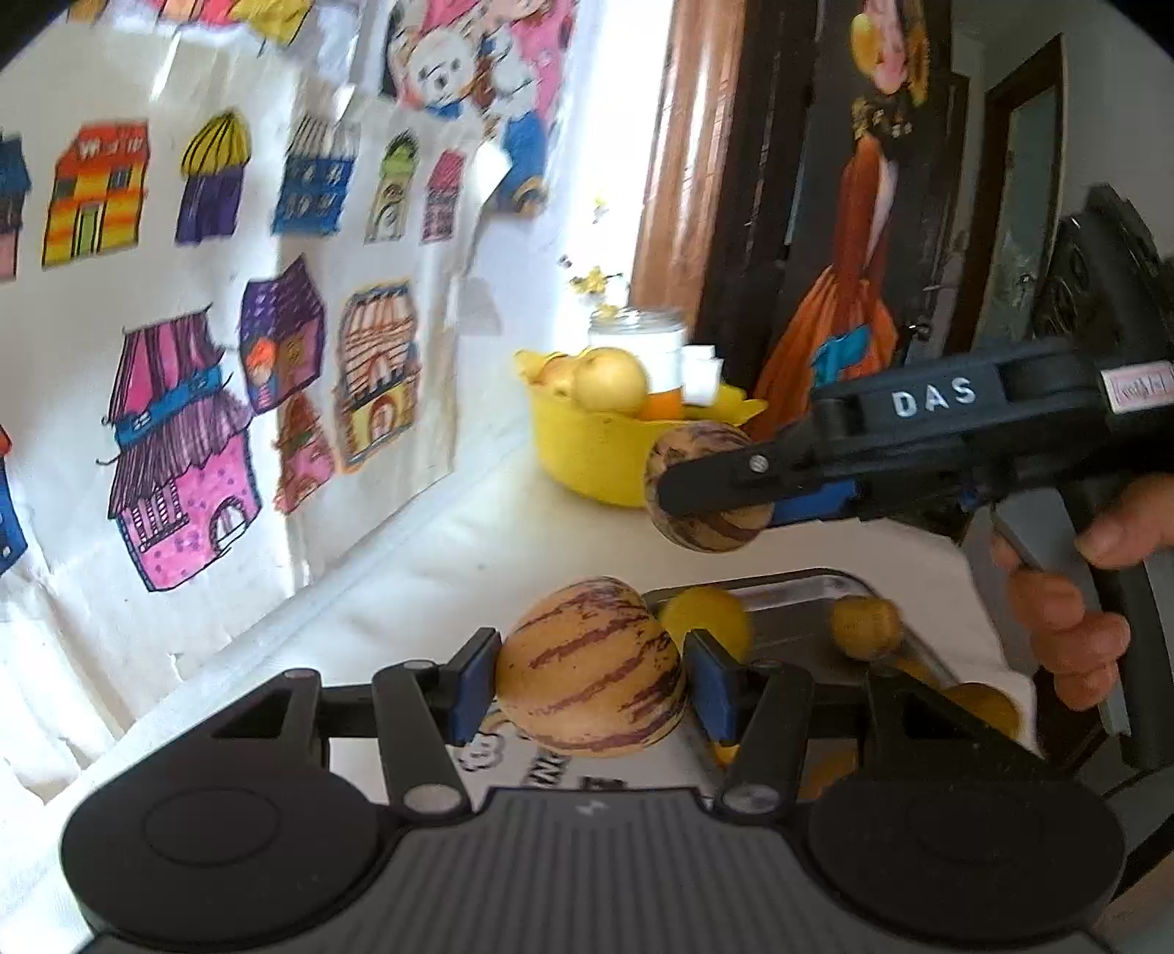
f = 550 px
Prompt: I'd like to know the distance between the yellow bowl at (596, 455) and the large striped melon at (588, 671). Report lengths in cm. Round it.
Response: 31

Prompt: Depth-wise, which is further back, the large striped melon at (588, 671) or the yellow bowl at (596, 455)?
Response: yellow bowl

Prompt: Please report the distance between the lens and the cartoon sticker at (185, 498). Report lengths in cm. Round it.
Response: 18

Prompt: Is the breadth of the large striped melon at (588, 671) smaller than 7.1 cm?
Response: Yes

